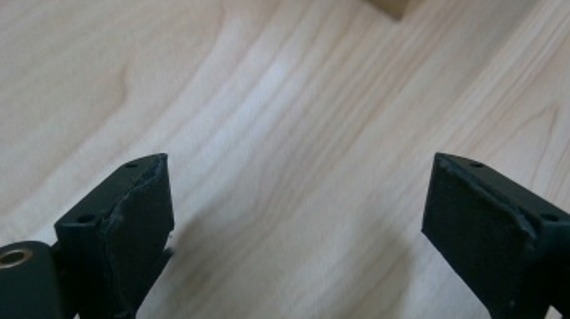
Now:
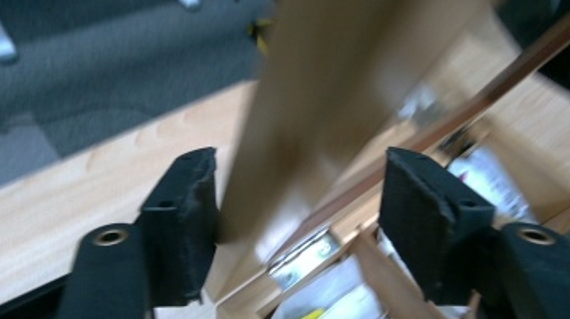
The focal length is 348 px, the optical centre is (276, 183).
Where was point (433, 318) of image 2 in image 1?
out of view
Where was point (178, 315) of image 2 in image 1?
out of view
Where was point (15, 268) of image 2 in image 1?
out of view
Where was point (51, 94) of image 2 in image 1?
out of view
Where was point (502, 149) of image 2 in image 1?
out of view
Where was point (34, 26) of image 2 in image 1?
out of view
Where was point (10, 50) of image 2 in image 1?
out of view
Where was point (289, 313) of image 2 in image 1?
out of view
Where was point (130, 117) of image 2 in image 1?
out of view
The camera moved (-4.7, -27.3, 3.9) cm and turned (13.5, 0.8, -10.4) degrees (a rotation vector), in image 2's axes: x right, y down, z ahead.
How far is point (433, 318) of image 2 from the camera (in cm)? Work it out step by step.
Same point in image 1: out of view, so can't triangulate
Depth ≈ 16.1 cm
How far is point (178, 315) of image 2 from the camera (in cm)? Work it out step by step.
Same point in image 1: out of view, so can't triangulate
Depth ≈ 21.1 cm
